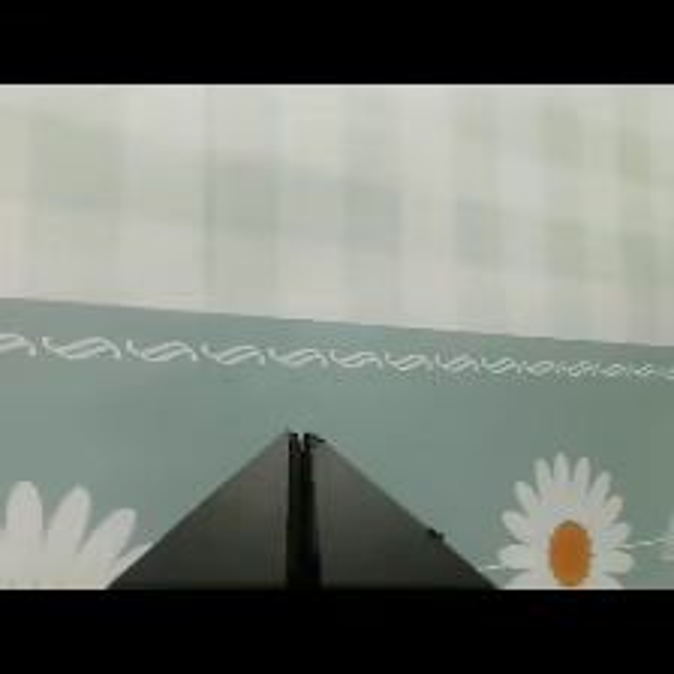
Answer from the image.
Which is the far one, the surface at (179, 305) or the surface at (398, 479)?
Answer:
The surface at (398, 479)
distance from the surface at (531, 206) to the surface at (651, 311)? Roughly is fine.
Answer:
13 centimeters
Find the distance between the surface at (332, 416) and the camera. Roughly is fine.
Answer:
37 centimeters
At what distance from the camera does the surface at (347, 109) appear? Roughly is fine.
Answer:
39 centimeters
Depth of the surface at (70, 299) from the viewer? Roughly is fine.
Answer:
30 centimeters
